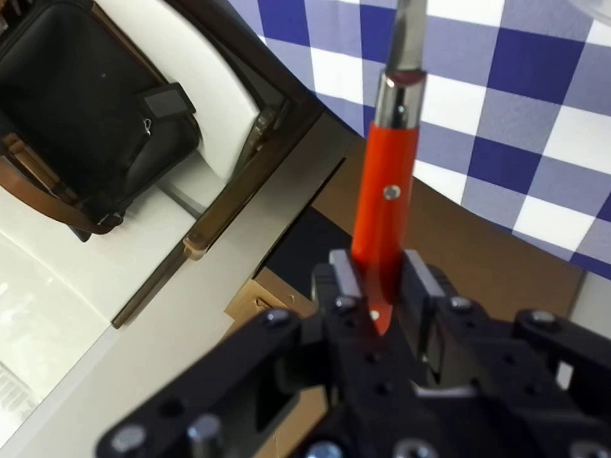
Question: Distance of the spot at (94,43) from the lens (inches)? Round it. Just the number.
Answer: 31

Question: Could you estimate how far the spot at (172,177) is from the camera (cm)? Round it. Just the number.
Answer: 110

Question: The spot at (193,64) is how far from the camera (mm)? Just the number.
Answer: 746

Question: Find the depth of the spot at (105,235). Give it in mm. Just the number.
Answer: 1039

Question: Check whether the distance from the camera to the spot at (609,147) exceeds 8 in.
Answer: yes

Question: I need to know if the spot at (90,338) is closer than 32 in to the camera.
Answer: no

